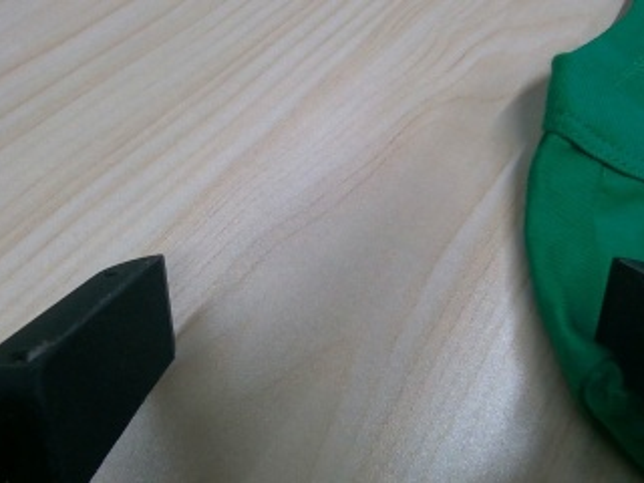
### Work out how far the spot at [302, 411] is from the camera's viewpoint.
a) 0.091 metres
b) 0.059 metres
a

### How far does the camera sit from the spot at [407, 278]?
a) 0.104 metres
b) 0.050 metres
a

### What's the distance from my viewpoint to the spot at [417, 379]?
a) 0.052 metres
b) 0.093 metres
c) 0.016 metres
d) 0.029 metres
b

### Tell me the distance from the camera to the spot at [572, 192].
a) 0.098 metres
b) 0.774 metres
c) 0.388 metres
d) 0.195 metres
a

